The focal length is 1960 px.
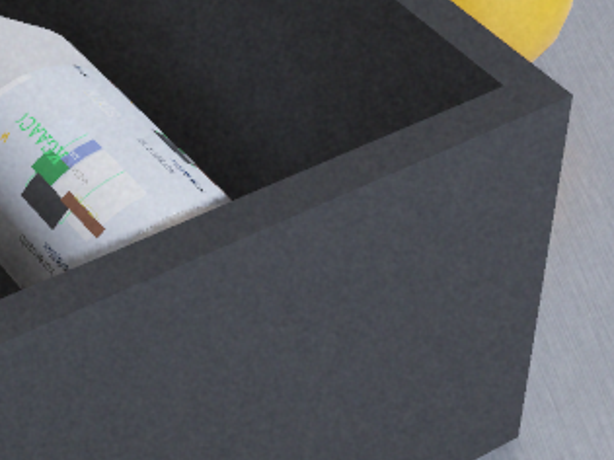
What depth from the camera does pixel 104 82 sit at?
1.874 feet

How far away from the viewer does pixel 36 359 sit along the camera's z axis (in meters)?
0.408

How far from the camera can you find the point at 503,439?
544mm

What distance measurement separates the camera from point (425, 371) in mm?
500

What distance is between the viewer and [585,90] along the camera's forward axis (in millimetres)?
671

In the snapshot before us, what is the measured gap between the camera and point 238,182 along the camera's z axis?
60.9cm

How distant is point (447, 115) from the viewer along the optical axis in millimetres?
461
